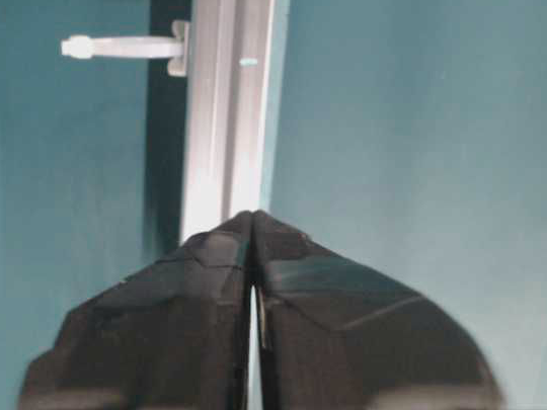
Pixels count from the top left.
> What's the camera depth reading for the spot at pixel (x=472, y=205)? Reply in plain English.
In camera coordinates, the spot at pixel (x=472, y=205) has a depth of 32.1 cm.
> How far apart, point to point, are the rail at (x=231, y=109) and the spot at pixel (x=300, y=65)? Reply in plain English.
The distance of the rail at (x=231, y=109) from the spot at pixel (x=300, y=65) is about 6.3 cm.
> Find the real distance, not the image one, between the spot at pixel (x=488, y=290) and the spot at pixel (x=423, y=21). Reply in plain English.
Between the spot at pixel (x=488, y=290) and the spot at pixel (x=423, y=21), the distance is 13.9 cm.
